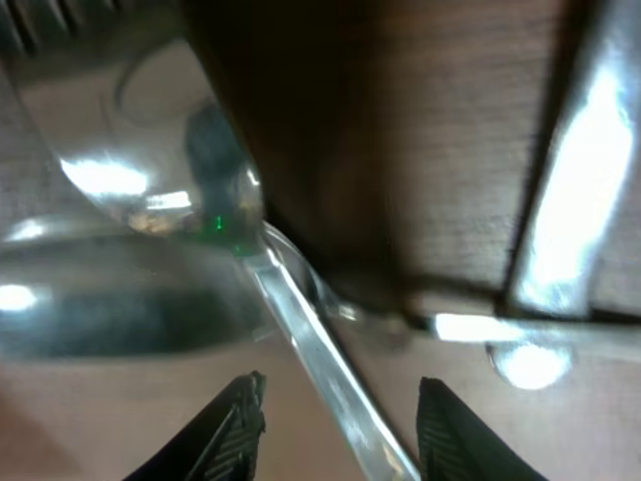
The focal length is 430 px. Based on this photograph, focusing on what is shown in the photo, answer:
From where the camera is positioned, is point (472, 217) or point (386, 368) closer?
point (472, 217)

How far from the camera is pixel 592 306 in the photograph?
0.291 ft

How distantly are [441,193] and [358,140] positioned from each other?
18 millimetres

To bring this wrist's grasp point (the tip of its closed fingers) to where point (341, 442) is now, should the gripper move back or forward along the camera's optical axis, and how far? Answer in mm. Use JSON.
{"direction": "forward", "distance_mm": 36}

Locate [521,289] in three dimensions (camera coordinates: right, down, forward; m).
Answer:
(0.041, 0.010, 0.087)

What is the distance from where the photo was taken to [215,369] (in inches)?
4.52

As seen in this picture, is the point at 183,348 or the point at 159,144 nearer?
the point at 159,144

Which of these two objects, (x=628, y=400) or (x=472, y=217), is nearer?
(x=472, y=217)

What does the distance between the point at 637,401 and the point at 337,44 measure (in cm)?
11.3

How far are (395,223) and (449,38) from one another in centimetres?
3.3

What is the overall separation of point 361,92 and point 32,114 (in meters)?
0.054

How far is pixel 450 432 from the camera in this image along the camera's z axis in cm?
6.8

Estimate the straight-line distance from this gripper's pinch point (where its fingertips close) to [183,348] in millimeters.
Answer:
40

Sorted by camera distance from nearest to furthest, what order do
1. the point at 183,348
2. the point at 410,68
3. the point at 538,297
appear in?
the point at 410,68 → the point at 538,297 → the point at 183,348

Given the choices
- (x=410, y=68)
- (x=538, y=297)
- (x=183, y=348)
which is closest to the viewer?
(x=410, y=68)

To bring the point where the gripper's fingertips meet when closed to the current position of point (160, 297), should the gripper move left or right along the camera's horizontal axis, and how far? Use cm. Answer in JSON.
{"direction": "left", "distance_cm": 3.8}

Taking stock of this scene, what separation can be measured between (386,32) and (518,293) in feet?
0.190

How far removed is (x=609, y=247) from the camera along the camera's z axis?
0.079 meters

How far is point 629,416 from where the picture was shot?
110 mm

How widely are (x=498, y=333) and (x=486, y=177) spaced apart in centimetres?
3.9

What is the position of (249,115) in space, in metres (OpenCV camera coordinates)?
(-0.012, -0.020, 0.071)

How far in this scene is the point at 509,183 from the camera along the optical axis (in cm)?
7.4

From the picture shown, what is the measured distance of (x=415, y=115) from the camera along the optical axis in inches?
2.69

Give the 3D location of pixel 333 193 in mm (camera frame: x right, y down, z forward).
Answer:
(2, -9, 79)

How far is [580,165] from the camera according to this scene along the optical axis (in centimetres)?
7.0

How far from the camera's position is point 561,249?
81 mm

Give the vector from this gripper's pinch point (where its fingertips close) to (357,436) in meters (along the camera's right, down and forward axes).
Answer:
(0.008, 0.022, 0.029)
